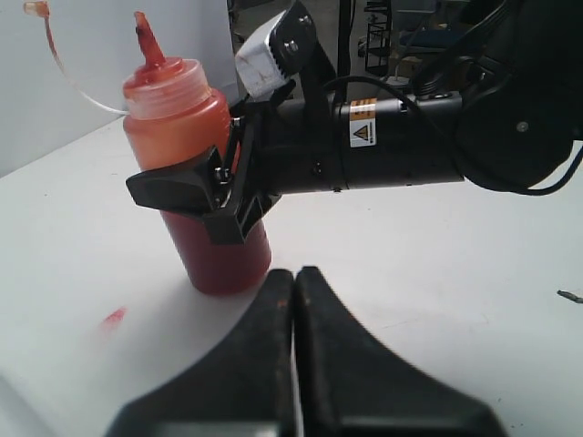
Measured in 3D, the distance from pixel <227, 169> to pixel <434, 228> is 249 mm.
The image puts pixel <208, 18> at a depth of 853 mm.
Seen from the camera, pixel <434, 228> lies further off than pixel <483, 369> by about 141 mm.
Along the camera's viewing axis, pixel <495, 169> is 233 mm out.
